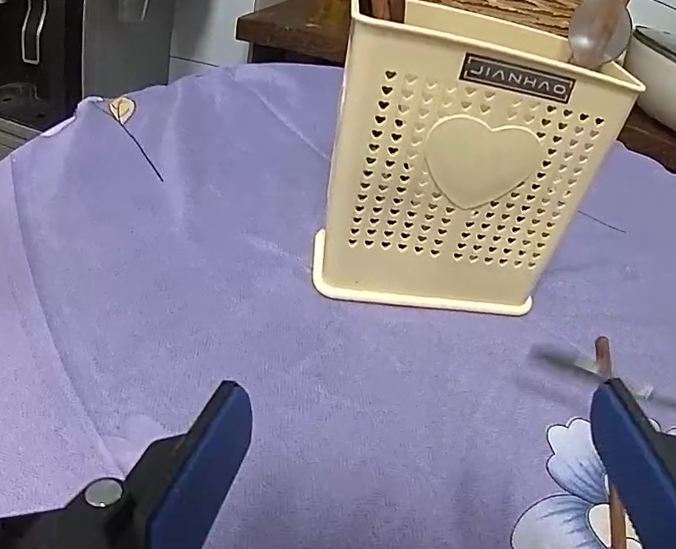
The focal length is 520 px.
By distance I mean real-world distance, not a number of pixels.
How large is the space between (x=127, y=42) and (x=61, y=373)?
0.698 metres

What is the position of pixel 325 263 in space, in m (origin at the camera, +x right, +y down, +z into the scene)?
(-0.007, -0.006, 0.287)

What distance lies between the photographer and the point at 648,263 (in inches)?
14.27

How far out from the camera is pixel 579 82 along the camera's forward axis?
204mm

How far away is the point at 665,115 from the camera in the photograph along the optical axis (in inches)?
25.08

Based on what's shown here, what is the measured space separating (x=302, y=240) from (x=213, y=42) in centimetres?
67.6

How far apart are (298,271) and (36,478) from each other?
0.609 feet

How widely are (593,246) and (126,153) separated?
0.368 meters

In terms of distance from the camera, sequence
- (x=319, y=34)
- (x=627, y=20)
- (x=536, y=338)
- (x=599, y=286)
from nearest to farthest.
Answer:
(x=627, y=20) → (x=536, y=338) → (x=599, y=286) → (x=319, y=34)

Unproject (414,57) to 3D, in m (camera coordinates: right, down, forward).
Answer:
(0.030, -0.090, 0.202)

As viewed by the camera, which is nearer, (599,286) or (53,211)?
(53,211)

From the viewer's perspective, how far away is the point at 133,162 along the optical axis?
0.363 meters

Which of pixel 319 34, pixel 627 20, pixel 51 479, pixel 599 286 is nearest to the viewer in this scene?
pixel 51 479

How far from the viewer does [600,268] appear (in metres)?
0.350

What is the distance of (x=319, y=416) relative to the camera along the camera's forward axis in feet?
0.763

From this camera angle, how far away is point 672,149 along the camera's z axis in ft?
2.072

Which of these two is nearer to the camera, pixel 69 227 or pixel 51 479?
pixel 51 479

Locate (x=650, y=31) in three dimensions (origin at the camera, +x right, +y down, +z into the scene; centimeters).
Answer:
(49.3, -39.4, 66.4)

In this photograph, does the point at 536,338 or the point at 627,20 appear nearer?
the point at 627,20

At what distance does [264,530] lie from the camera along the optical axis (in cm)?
18.7

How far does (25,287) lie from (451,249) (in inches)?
9.41

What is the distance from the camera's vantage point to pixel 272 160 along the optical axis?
392 mm

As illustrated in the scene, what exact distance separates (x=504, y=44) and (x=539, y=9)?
0.476m
